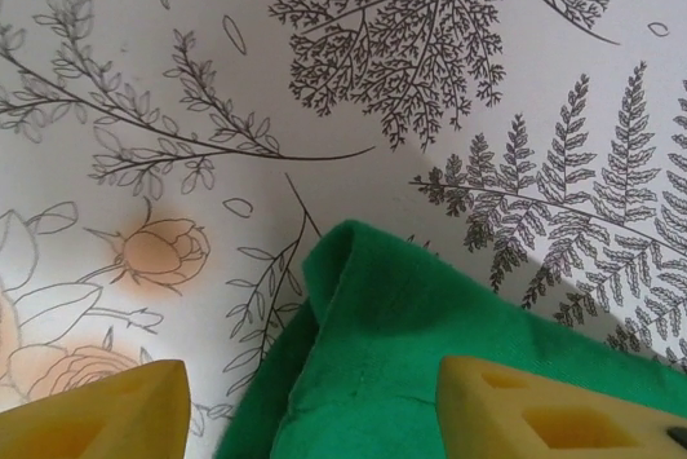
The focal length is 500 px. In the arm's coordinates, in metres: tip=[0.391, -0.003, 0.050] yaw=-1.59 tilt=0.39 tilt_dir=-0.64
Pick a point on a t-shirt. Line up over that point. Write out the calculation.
T-shirt: at (403, 313)
Where the gripper would land: (282, 317)
Error right in the image ≈ 0.026 m
Error up in the image ≈ 0.003 m
Image right, in the arm's axes = (cos(yaw), sin(yaw)) = (cos(-1.59), sin(-1.59)) = (-0.019, -1.000)
Image up, in the arm's axes = (-sin(yaw), cos(yaw)) = (1.000, -0.019)
Move = error right * image right + error up * image up = 0.026 * (-0.019, -1.000) + 0.003 * (1.000, -0.019) = (0.003, -0.026) m
New position = tip + move = (0.391, -0.003) + (0.003, -0.026) = (0.394, -0.029) m
Length of the move = sqrt(0.003^2 + (-0.026)^2) = 0.026 m
Lined up before moving (within 0.02 m)? 0.026 >= 0.02, so no
